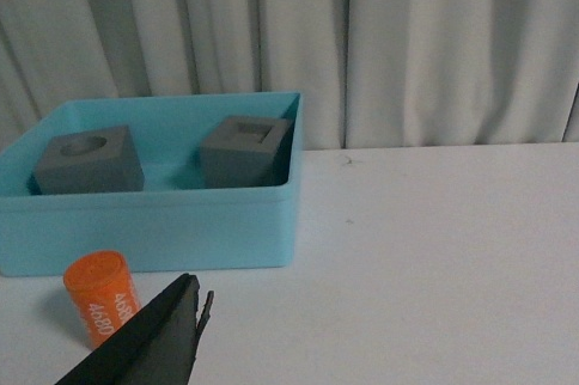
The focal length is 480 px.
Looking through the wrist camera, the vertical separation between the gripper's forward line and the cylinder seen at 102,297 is 194 millimetres down.
